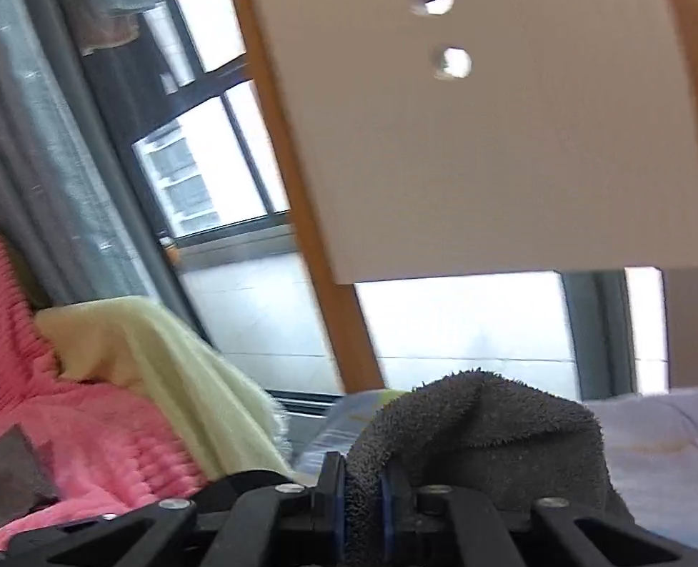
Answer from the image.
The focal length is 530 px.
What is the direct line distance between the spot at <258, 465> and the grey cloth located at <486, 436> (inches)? The distance is about 23.6 inches.
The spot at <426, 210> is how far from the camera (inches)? The camera is 15.9 inches from the spot at <426, 210>.
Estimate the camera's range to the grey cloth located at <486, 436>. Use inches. Depth: 5.3 inches.
